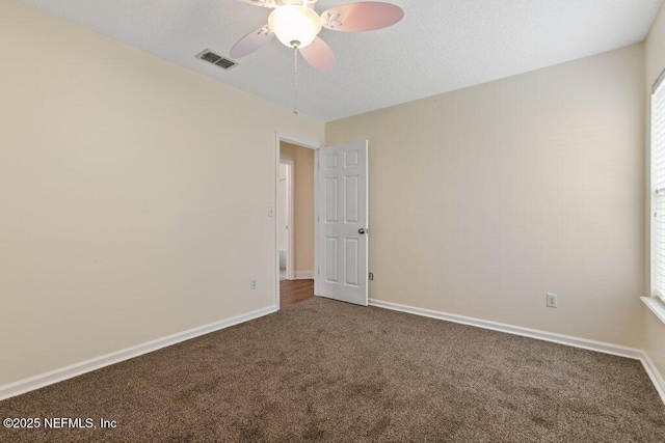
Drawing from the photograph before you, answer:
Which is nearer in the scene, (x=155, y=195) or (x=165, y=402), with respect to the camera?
(x=165, y=402)

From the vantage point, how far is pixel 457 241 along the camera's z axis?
10.7ft

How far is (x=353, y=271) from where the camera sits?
396cm

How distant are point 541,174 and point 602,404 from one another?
71.8 inches

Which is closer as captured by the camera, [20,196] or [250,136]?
[20,196]

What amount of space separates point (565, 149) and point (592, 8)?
1.09m

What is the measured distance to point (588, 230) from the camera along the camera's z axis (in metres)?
2.57

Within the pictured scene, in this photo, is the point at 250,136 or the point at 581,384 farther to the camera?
the point at 250,136

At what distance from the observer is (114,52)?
7.76ft

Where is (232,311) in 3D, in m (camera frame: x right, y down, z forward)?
(-1.06, 0.96, 3.20)

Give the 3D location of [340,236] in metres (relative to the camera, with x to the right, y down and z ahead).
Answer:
(0.11, 0.20, 4.11)

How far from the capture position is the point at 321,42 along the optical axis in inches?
72.4

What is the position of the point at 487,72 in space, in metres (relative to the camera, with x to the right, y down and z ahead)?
(1.45, -1.39, 2.81)

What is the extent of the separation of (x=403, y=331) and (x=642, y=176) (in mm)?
2331

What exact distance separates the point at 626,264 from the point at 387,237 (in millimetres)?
2168

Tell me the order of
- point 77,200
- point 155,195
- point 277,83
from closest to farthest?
point 77,200
point 155,195
point 277,83

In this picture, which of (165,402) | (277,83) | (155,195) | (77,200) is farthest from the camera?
(277,83)

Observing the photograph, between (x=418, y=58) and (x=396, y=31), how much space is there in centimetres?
46

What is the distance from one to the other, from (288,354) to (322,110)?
2.88 metres

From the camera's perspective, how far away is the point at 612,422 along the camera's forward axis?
1655 mm

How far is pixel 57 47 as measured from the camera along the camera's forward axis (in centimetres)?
209

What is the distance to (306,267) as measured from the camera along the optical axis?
222 inches

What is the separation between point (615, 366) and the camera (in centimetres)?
227
